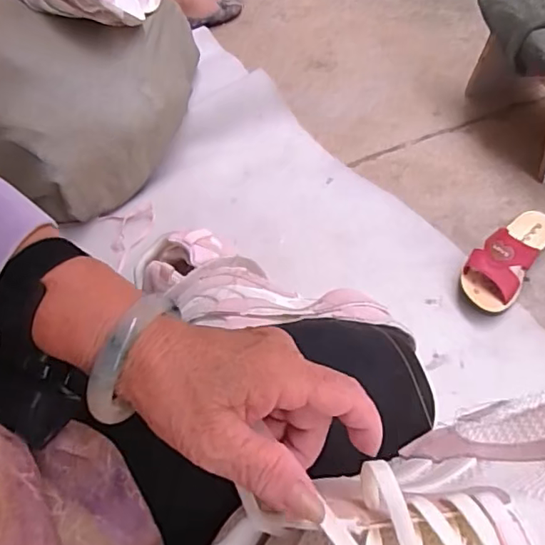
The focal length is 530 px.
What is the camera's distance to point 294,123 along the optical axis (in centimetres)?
111.4

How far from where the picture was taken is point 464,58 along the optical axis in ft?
4.05

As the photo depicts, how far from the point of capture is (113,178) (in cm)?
98.5

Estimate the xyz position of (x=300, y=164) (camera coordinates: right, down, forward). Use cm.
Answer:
(5.7, -22.7, 106.2)

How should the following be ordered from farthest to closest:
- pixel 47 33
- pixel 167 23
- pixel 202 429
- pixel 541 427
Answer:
1. pixel 167 23
2. pixel 47 33
3. pixel 541 427
4. pixel 202 429

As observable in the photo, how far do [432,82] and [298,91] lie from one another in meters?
0.31

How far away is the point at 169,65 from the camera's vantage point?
101.3 centimetres

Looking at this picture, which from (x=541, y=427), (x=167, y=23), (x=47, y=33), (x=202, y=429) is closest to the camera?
(x=202, y=429)

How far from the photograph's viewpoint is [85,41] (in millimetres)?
973

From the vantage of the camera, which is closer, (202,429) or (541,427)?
(202,429)

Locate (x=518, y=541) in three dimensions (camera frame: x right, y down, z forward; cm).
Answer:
(10.4, 11.1, 25.5)

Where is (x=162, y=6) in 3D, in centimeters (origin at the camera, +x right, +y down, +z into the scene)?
(-24.4, -58.8, 107.0)

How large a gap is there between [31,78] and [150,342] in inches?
31.99

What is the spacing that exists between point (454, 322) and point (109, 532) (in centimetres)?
66.4

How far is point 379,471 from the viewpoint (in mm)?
264

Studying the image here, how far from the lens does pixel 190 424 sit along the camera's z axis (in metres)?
0.24

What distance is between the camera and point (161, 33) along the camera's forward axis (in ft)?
3.40

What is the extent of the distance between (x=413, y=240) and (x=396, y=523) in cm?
72.1

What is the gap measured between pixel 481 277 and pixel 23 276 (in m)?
0.76

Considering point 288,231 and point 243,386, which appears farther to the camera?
point 288,231

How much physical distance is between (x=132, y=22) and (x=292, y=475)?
0.96 metres

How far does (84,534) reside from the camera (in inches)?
12.01

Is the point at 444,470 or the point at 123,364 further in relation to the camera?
the point at 444,470
